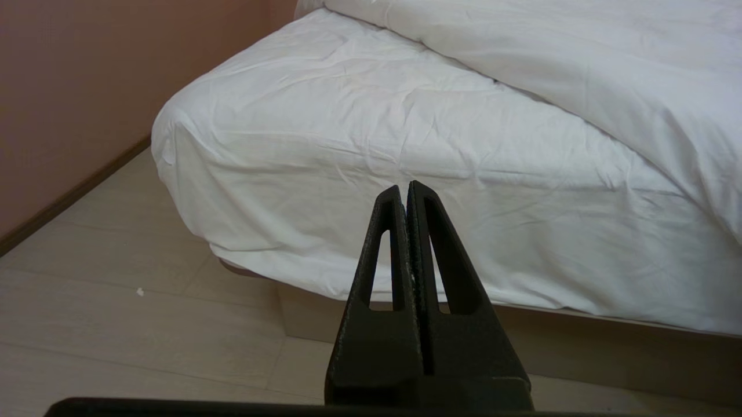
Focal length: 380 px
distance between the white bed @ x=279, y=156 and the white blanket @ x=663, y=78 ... 52.4 cm.
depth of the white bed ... 53.7 cm.
